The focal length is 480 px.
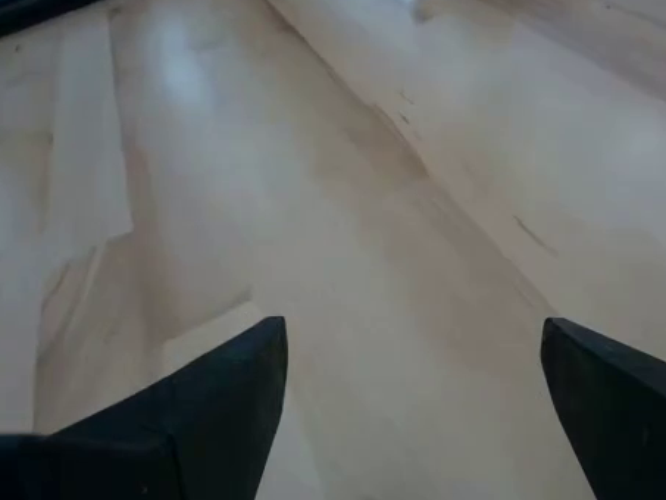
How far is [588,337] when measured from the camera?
9.0 centimetres

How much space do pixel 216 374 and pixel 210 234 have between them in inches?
6.32

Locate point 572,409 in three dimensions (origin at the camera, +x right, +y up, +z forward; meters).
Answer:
(0.047, -0.031, 0.089)

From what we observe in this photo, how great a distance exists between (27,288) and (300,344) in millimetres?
149

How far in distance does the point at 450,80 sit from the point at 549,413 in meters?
0.192

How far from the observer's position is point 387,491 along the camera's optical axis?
0.136 metres

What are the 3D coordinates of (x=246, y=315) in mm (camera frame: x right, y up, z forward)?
(-34, -26, 193)

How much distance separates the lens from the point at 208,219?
239 mm

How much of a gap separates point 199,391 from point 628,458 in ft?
0.224

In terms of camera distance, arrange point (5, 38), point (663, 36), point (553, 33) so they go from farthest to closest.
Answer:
point (5, 38) → point (553, 33) → point (663, 36)

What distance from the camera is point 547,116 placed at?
222 millimetres

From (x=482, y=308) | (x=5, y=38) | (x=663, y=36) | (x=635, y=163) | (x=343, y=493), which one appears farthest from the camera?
(x=5, y=38)

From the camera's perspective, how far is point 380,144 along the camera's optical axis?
9.51 inches

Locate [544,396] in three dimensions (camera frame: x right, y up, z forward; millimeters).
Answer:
(65, -45, 140)

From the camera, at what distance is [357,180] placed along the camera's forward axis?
0.228 meters

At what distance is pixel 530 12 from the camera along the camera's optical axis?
290 millimetres

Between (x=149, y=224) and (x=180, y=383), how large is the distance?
0.627ft

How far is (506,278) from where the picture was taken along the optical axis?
0.560 feet

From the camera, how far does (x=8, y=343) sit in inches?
8.65

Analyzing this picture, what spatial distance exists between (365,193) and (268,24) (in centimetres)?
22.9

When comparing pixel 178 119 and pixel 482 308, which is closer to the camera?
pixel 482 308

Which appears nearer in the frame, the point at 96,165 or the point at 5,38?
the point at 96,165

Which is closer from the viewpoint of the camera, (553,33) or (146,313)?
(146,313)
